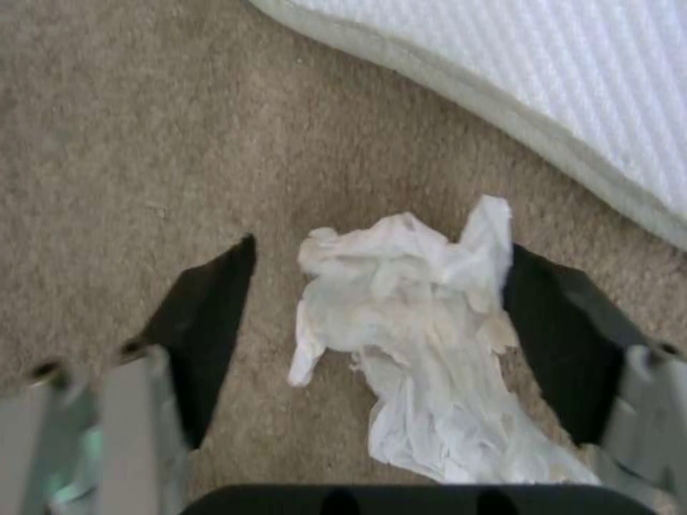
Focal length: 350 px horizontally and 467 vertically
the spot at pixel (330, 266) depth ... 0.132 meters
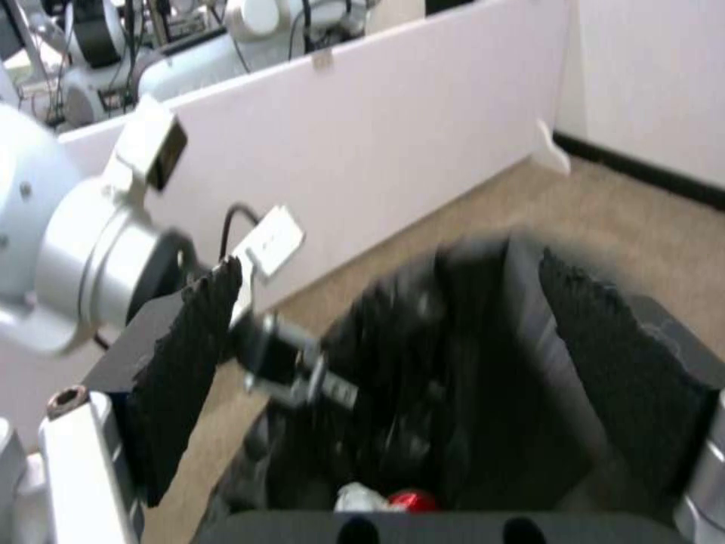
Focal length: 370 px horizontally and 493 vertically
the spot at pixel (83, 83) depth ... 1.898 meters
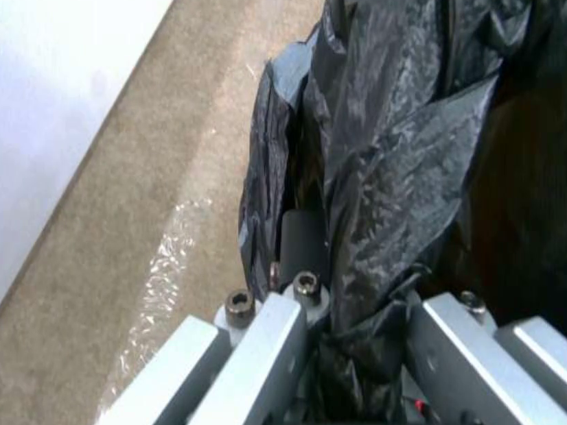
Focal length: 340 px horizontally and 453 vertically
the spot at pixel (76, 25) depth ... 0.435 meters
